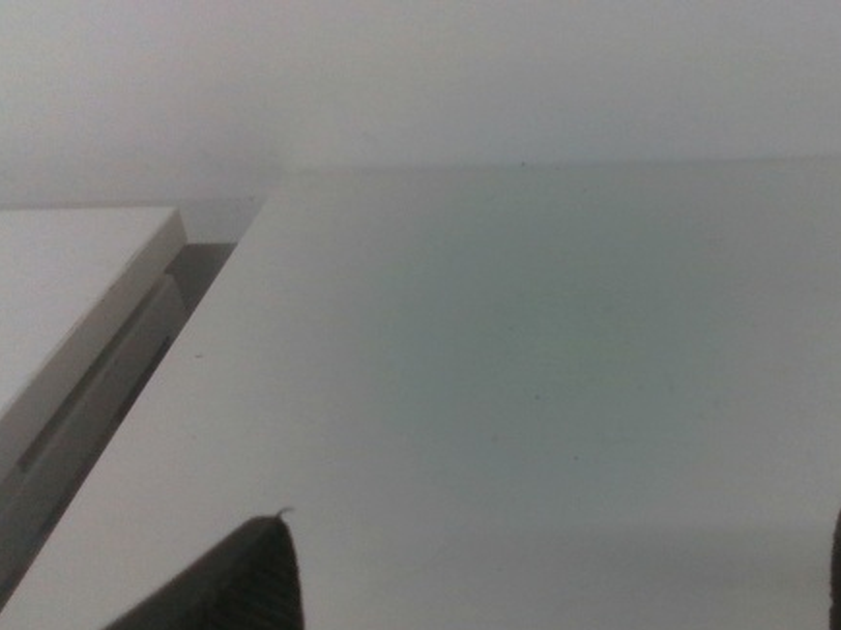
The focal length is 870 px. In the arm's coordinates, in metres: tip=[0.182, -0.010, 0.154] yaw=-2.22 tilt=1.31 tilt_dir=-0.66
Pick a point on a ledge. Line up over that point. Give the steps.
Ledge: at (35, 329)
Spot straight below the gripper: below the image
Offset right in the image ≈ -0.264 m
Offset up in the image ≈ 0.310 m
Image right, in the arm's axes = (cos(yaw), sin(yaw)) = (cos(-2.22), sin(-2.22)) = (-0.605, -0.797)
Image up, in the arm's axes = (-sin(yaw), cos(yaw)) = (0.797, -0.605)
Move = offset right * image right + offset up * image up = -0.264 * (-0.605, -0.797) + 0.310 * (0.797, -0.605) = (0.407, 0.023) m
Target = tip + move = (0.182, -0.010) + (0.407, 0.023) = (0.589, 0.013) m
Length of the move = sqrt(0.407^2 + 0.023^2) = 0.408 m
Lined up to begin with (within 0.02 m)? 0.408 >= 0.02, so no
